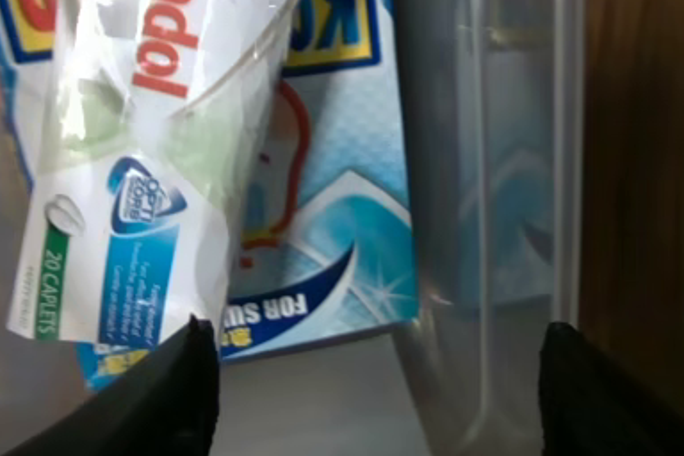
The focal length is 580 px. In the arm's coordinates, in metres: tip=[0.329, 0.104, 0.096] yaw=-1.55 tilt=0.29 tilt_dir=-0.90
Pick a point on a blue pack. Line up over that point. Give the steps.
Blue pack: at (330, 179)
Spot straight below the gripper: (316, 210)
Gap right in the image: about 0.004 m
Gap up in the image: about 0.009 m
Image right, in the arm's axes = (cos(yaw), sin(yaw)) = (cos(-1.55), sin(-1.55)) = (0.021, -1.000)
Image up, in the arm's axes = (-sin(yaw), cos(yaw)) = (1.000, 0.021)
Move = gap right * image right + gap up * image up = 0.004 * (0.021, -1.000) + 0.009 * (1.000, 0.021) = (0.009, -0.004) m
Target = tip + move = (0.329, 0.104) + (0.009, -0.004) = (0.338, 0.100) m
Length of the move = sqrt(0.009^2 + (-0.004)^2) = 0.010 m
Lined up to begin with (within 0.02 m)? 0.010 < 0.02, so yes
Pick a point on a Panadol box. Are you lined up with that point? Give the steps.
Panadol box: at (161, 105)
Spot straight below the gripper: (316, 210)
Gap right in the image: about -0.038 m
Gap up in the image: about 0.036 m
Image right, in the arm's axes = (cos(yaw), sin(yaw)) = (cos(-1.55), sin(-1.55)) = (0.021, -1.000)
Image up, in the arm's axes = (-sin(yaw), cos(yaw)) = (1.000, 0.021)
Move = gap right * image right + gap up * image up = -0.038 * (0.021, -1.000) + 0.036 * (1.000, 0.021) = (0.035, 0.039) m
Target = tip + move = (0.329, 0.104) + (0.035, 0.039) = (0.364, 0.143) m
Length of the move = sqrt(0.035^2 + 0.039^2) = 0.052 m
Lined up (within 0.02 m)? 0.052 >= 0.02, so no
